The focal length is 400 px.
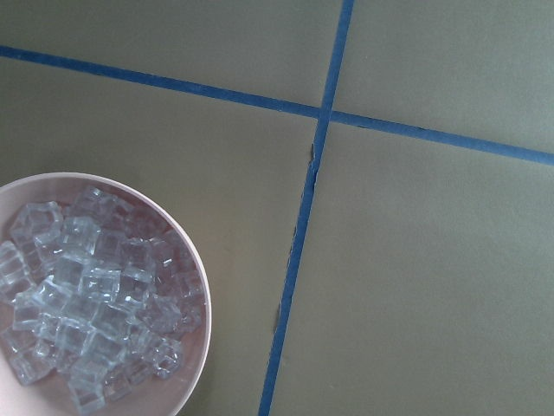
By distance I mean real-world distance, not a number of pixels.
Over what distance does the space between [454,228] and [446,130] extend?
0.296 feet

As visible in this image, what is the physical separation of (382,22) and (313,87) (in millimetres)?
86

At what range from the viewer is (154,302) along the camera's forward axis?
31.7cm

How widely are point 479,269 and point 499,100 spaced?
0.510ft

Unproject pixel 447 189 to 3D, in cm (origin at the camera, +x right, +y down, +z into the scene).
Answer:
(15.6, -1.6, 36.8)

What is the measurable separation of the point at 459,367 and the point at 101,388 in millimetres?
312

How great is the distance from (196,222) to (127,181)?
74 millimetres

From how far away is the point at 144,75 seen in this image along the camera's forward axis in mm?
371

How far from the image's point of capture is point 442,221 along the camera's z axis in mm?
368

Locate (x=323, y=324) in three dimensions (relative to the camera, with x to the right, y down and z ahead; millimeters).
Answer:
(42, 109, 371)

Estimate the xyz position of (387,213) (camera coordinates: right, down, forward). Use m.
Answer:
(0.101, 0.006, 0.369)

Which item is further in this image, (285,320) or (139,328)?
(285,320)

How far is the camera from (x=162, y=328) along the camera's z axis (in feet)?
1.042

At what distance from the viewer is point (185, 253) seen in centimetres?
32.0

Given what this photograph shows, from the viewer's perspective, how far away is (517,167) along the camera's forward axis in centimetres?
36.7

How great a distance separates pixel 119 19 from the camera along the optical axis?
372mm

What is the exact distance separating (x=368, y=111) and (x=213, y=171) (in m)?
0.153

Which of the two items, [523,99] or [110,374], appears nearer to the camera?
[110,374]

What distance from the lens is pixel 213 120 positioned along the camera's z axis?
1.216 ft

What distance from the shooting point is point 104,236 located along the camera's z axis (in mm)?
314
